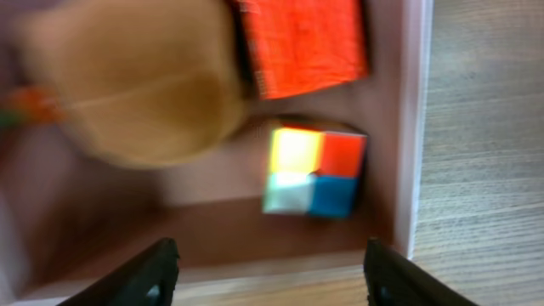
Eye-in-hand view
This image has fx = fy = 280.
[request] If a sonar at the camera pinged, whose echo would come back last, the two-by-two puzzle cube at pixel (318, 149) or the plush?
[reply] the two-by-two puzzle cube
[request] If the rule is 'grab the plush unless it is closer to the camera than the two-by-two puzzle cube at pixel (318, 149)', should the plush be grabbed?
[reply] no
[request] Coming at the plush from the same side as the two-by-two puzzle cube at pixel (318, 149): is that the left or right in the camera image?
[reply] right
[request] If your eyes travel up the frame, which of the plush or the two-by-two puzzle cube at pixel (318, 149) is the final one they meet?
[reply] the plush
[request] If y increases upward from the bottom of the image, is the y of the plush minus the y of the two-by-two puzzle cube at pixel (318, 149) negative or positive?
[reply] positive
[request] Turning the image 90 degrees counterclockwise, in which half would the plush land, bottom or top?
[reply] bottom
